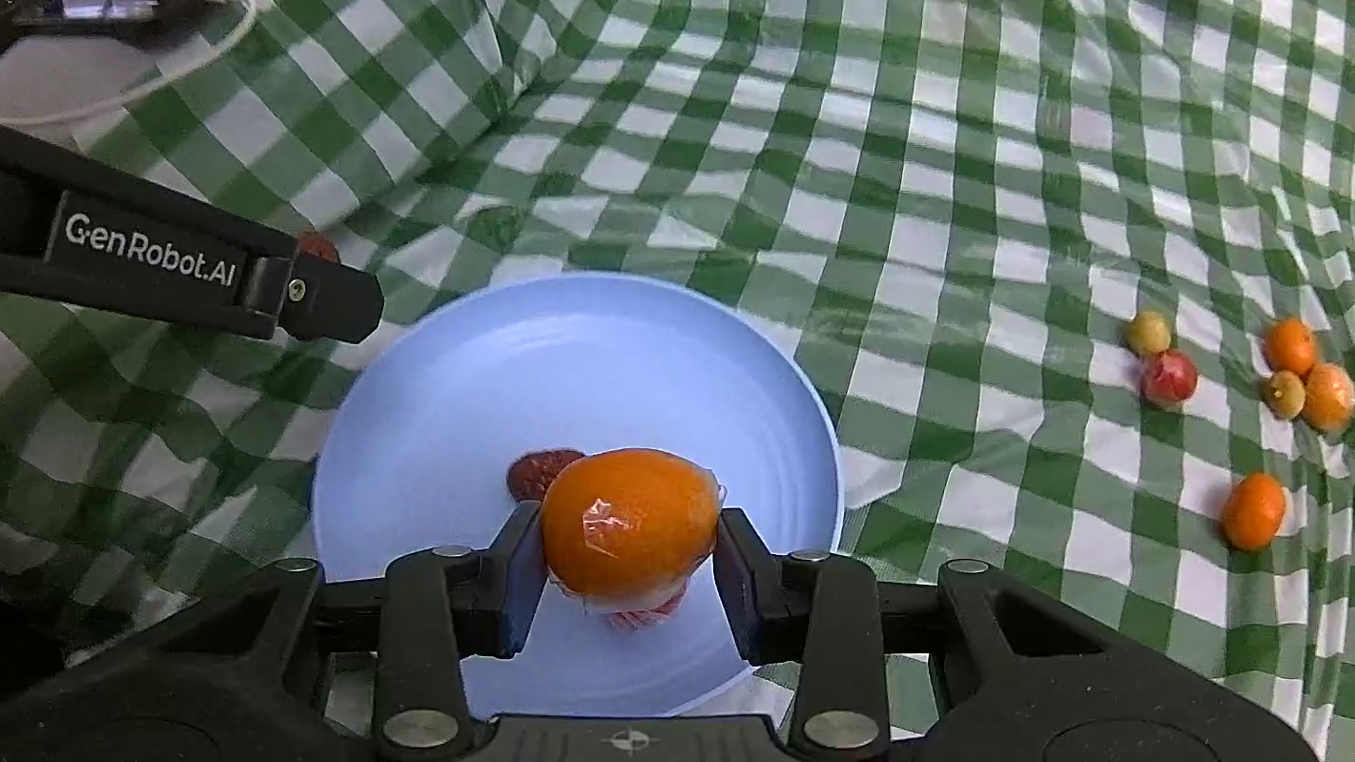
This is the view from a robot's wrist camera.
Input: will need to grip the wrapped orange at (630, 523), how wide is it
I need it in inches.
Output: 1.3 in
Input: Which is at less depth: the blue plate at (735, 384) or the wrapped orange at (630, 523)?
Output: The wrapped orange
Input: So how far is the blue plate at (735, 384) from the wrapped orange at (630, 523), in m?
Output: 0.179 m
